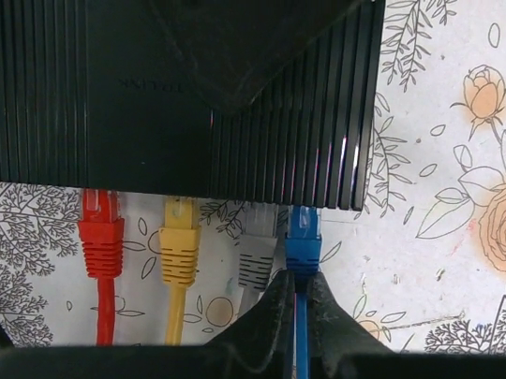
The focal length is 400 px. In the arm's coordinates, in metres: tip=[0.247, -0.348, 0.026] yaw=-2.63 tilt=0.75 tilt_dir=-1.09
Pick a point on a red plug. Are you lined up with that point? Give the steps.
Red plug: at (100, 226)
Where the gripper would land, going straight down: (298, 271)
Gap right in the picture ~ -0.071 m
Gap up in the picture ~ 0.019 m
Picture right, in the arm's axes = (cos(yaw), sin(yaw)) = (cos(-2.63), sin(-2.63)) = (-0.872, -0.490)
Picture up, in the arm's axes = (-sin(yaw), cos(yaw)) = (0.490, -0.872)
Move = gap right * picture right + gap up * picture up = -0.071 * (-0.872, -0.490) + 0.019 * (0.490, -0.872) = (0.071, 0.018) m
Target = tip + move = (0.247, -0.348) + (0.071, 0.018) = (0.318, -0.330) m
Length of the move = sqrt(0.071**2 + 0.018**2) = 0.073 m
Lined up (within 0.02 m)? 0.073 >= 0.02, so no
